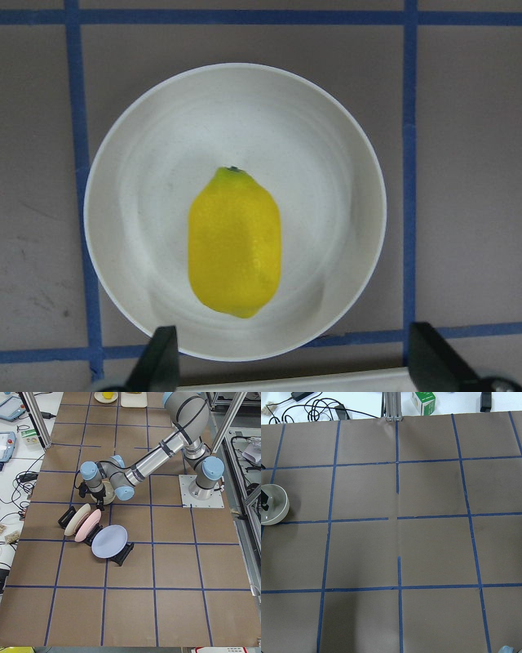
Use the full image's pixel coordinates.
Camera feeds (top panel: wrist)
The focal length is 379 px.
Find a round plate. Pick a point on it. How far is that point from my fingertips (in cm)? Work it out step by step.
Where the fingertips would meet: at (290, 332), depth ≈ 16.0 cm
Round plate: at (325, 148), depth ≈ 26.6 cm
Forward = object depth - fingertip depth = 26.6 - 16.0 = 10.6 cm
Right of the fingertips ≈ 3.2 cm
Down from the fingertips ≈ -9.1 cm
Straight-line distance = sqrt(forward^2 + right^2 + down^2) = sqrt(10.6^2 + 3.2^2 + (-9.1)^2) = 14.3 cm
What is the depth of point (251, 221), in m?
0.212
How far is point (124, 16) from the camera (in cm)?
25.5
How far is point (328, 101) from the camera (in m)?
0.245
